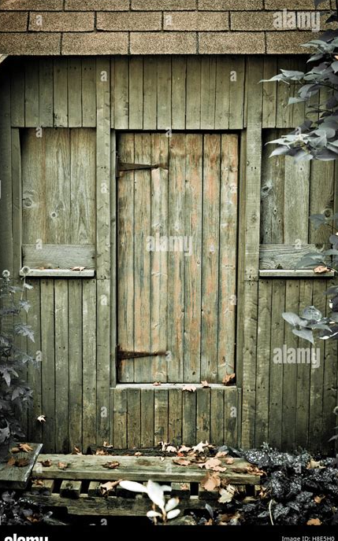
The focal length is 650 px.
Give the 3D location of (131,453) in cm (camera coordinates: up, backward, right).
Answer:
(-155, -550, -32)

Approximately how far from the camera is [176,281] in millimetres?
5536

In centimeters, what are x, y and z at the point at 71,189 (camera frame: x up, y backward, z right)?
(69, -544, -82)

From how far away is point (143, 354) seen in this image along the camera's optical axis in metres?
5.59

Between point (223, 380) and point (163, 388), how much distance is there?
0.52 metres

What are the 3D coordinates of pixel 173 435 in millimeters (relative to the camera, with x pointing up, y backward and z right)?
(-1418, -5568, 41)

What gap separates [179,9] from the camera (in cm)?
516

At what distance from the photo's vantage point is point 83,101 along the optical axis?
530 cm

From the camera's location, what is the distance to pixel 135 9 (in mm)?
5149

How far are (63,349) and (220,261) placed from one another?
153 cm

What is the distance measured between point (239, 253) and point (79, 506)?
7.80ft

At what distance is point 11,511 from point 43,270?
75.1 inches

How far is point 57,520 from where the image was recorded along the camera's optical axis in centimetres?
467

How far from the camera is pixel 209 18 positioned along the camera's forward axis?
5149mm

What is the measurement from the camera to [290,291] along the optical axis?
17.9 feet

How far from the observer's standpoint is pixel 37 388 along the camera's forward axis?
18.1 ft

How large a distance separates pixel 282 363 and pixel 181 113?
2266 mm

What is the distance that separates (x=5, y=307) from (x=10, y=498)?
58.2 inches
